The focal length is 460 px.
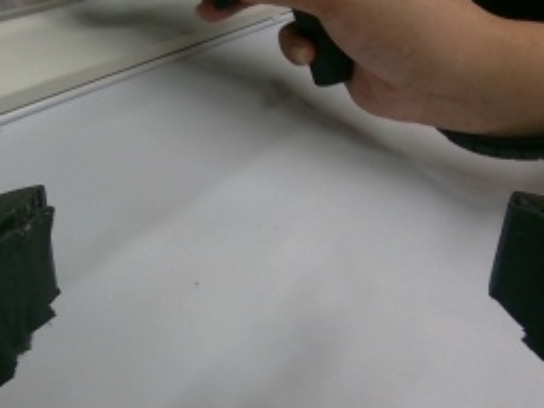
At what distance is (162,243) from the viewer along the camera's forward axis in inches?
7.10

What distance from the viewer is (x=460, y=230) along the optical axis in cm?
24.3

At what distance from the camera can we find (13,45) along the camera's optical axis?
0.212 metres

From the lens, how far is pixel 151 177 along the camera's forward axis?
0.202m

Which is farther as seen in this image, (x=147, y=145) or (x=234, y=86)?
(x=234, y=86)

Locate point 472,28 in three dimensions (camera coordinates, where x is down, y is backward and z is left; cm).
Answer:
(-7.4, -20.0, -8.4)

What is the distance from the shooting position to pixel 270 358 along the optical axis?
162mm

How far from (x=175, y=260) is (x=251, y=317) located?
0.119 feet

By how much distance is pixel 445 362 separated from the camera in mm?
184

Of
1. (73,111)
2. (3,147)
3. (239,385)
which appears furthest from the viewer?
(73,111)

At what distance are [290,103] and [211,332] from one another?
0.160 m

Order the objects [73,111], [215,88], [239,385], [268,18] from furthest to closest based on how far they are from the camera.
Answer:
[268,18] → [215,88] → [73,111] → [239,385]

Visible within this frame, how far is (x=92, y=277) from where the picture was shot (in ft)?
0.527

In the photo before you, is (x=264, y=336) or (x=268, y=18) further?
(x=268, y=18)

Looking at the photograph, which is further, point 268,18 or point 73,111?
point 268,18

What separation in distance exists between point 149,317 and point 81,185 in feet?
0.218

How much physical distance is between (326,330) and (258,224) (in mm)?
54

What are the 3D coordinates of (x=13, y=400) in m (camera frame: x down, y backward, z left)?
(0.056, -0.127, 0.074)

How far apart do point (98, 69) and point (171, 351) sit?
149 mm

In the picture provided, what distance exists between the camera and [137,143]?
0.213m

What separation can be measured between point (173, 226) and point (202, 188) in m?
0.028

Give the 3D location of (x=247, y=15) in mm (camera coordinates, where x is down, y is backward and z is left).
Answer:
(-130, -315, 17)

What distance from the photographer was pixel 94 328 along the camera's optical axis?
149 mm
